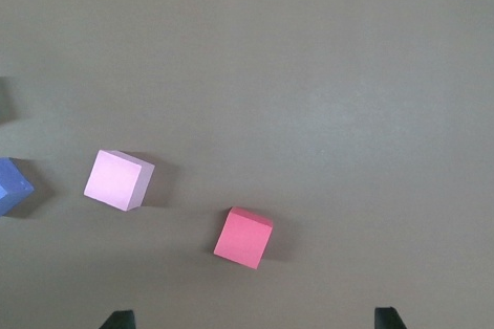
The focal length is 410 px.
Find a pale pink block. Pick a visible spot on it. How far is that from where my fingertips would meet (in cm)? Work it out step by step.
Where the fingertips would meet: pixel (256, 313), depth: about 16.4 cm
Pale pink block: pixel (119, 179), depth: about 51.6 cm
Ahead = object depth - fingertip depth = 51.6 - 16.4 = 35.2 cm
Right of the fingertips: about -19.9 cm
Down from the fingertips: about -4.2 cm
Straight-line distance = sqrt(ahead^2 + right^2 + down^2) = sqrt(35.2^2 + (-19.9)^2 + (-4.2)^2) = 40.7 cm
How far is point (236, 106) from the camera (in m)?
0.579
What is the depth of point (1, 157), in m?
0.576
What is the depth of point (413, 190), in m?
0.586
